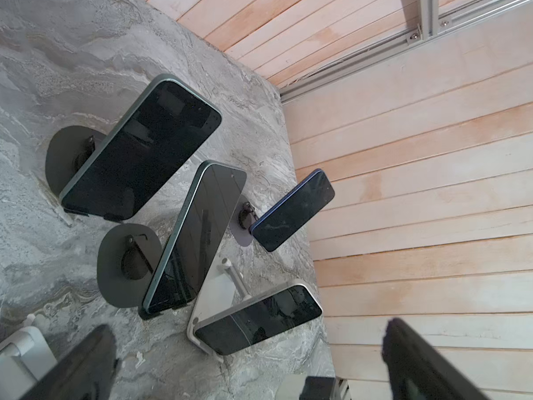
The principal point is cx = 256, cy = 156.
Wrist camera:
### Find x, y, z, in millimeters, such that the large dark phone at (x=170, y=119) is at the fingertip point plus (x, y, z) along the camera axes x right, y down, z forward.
(-62, -87, 145)

